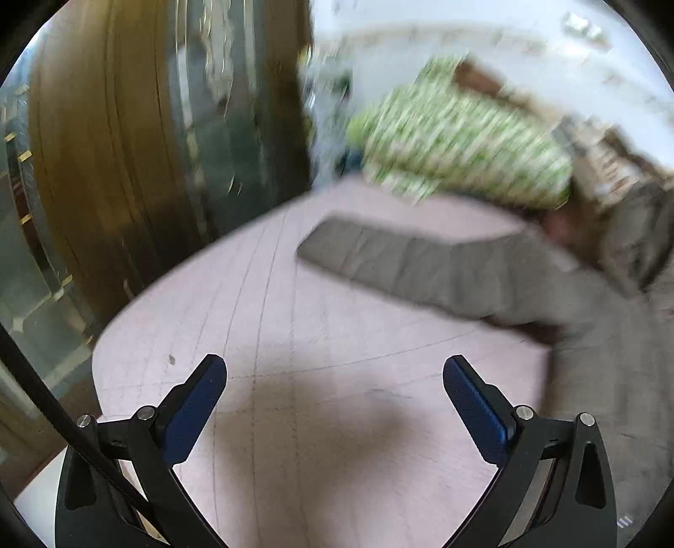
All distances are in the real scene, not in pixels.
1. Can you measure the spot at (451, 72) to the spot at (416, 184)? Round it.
Approx. 37 centimeters
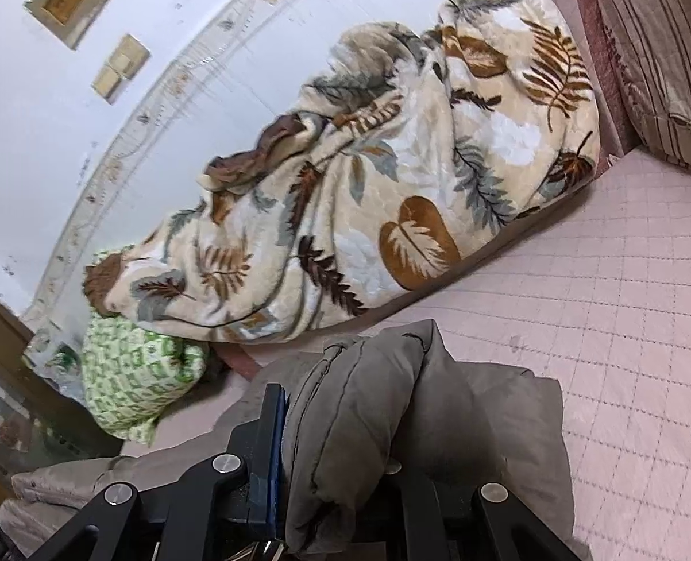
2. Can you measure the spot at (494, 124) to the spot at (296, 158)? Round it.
Approx. 32 centimeters
